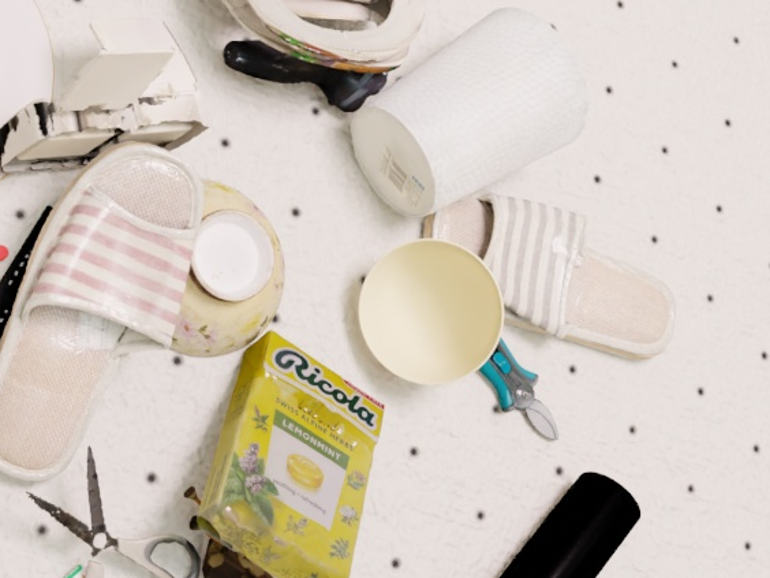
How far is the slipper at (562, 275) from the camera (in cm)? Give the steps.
Edge pixels: (462, 199), (651, 357)
Actual size parallel to the image plane ≈ 21.9 cm
Apparent size = √((651 - 462)² + (357 - 199)²) = 246 px
Focal length ≈ 1250 px
Distance = focal length · actual size / apparent size = 1250 · 21.9 / 246 = 111.3 cm
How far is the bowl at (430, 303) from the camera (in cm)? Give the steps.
Edge pixels: (356, 312), (503, 312)
Actual size parallel to the image plane ≈ 12.2 cm
Apparent size = 503 - 356 = 147 px
Distance = focal length · actual size / apparent size = 1250 · 12.2 / 147 = 103.7 cm
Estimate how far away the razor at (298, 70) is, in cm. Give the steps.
Edge pixels: (222, 51), (381, 90)
Actual size parallel to the image plane ≈ 13.7 cm
Apparent size = √((381 - 222)² + (90 - 51)²) = 164 px
Distance = focal length · actual size / apparent size = 1250 · 13.7 / 164 = 104.4 cm
